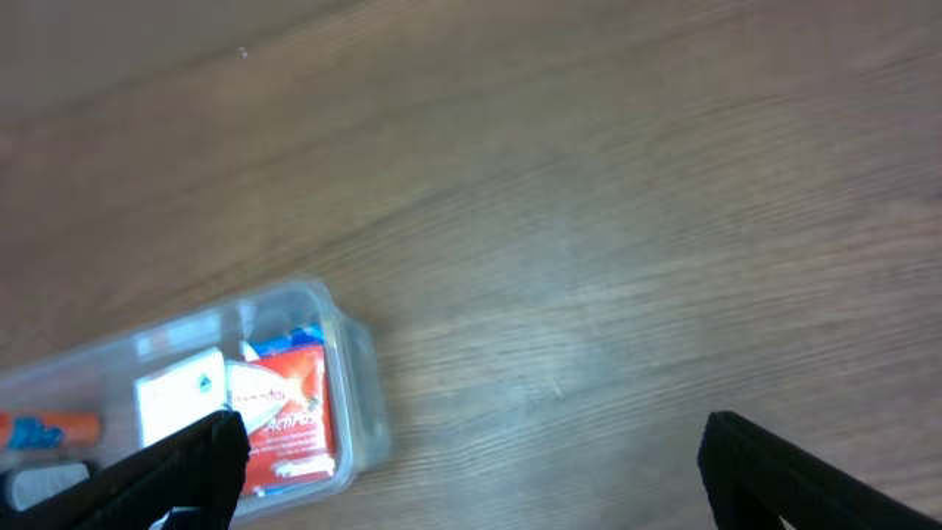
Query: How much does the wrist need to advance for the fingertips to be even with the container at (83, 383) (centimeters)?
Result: 22.8
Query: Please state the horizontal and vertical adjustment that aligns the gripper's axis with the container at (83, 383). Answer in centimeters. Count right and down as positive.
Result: -30.7, 17.2
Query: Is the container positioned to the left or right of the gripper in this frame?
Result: left
